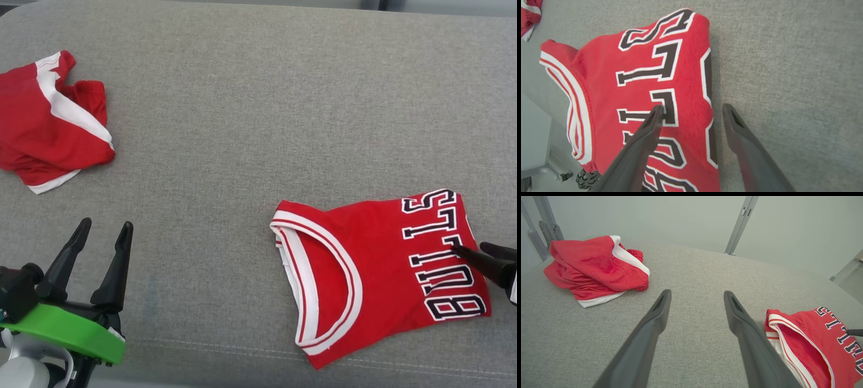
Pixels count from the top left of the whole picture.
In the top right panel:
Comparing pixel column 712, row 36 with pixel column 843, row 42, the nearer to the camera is pixel column 843, row 42.
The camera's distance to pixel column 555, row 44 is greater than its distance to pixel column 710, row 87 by 7 cm.
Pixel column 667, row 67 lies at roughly 10 cm from the camera.
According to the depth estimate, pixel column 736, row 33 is 11 cm from the camera.
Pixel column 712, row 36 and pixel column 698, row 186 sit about 11 cm from each other.
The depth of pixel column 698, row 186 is 11 cm.
